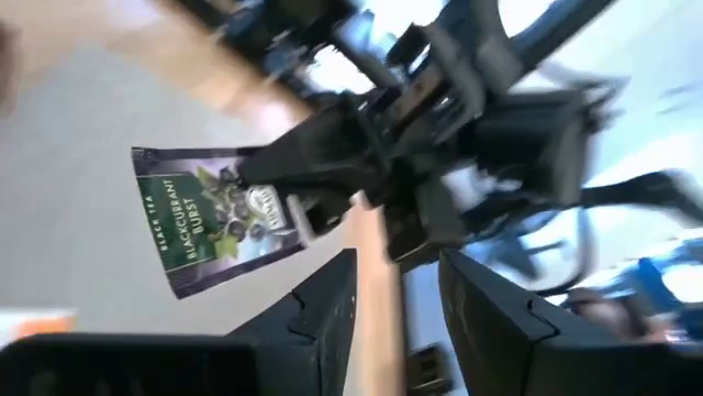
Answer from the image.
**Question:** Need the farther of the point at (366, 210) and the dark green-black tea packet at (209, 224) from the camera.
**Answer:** The point at (366, 210).

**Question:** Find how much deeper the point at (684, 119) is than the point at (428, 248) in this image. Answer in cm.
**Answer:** About 182.0 centimetres.

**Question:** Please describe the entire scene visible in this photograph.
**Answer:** A black robotic gripper holds a dark green and purple tea packet labelled "Black Tea Blackcurrant Burst" above a light grey surface. The dark jaws of another gripper, belonging to the device carrying the camera, appear along the bottom edge. The background is bright and heavily blurred, with dark mechanical parts extending across the upper right.

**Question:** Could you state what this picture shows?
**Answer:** The picture shows a black robotic gripper holding a blackcurrant black tea packet, with the jaws of a second gripper in the foreground.

